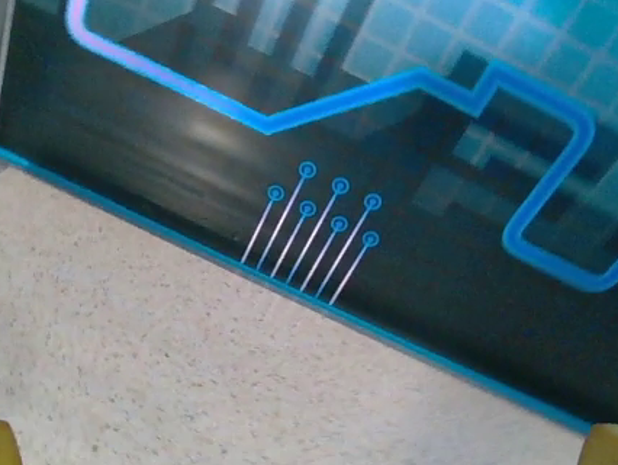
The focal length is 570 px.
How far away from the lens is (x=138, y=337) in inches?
18.59

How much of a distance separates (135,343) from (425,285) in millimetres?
321

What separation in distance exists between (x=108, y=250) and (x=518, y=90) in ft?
1.336

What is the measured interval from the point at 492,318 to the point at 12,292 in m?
0.488

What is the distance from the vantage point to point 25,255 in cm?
48.5

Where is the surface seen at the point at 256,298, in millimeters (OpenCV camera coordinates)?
(-55, 68, 576)

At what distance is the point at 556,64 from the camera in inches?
19.56

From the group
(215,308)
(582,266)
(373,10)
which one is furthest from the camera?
(582,266)

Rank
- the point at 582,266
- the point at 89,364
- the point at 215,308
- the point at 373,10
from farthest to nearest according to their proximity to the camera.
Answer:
the point at 582,266 → the point at 215,308 → the point at 373,10 → the point at 89,364

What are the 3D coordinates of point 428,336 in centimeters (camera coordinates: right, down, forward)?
(13.9, 12.1, 66.3)

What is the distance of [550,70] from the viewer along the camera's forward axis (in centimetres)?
50.0

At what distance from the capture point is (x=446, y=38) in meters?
0.501

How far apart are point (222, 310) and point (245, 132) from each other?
180 mm

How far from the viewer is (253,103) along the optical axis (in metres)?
0.559

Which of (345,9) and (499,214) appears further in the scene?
(499,214)

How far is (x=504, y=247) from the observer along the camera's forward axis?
1.941ft

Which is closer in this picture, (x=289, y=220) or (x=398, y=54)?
(x=398, y=54)

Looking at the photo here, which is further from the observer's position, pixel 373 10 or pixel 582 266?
pixel 582 266

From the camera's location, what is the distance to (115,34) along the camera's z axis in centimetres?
54.5

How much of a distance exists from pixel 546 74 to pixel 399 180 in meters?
0.162

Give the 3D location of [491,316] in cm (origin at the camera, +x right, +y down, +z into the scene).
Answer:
(20.3, 9.3, 63.5)

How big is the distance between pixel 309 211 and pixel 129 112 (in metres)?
0.215

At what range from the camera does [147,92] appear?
57.0cm
